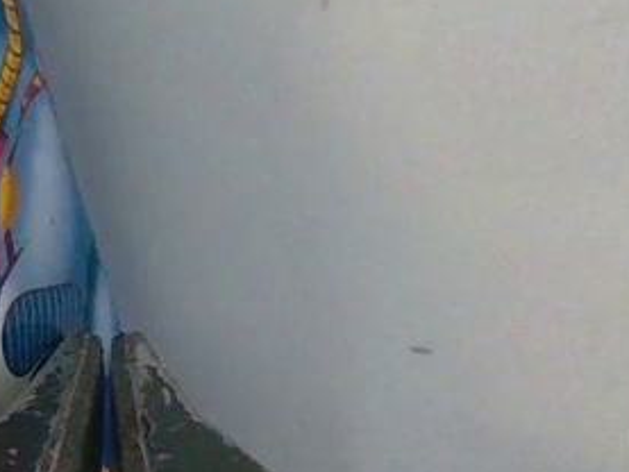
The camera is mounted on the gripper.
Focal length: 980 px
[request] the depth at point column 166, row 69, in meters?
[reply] 0.157 m.
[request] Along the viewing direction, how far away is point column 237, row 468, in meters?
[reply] 0.092 m.
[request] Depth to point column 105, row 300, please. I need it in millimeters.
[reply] 149 mm.
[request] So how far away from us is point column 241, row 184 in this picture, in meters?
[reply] 0.159 m.
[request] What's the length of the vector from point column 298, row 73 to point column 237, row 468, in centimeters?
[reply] 7.5 cm.
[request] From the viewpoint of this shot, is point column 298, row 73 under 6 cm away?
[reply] No.
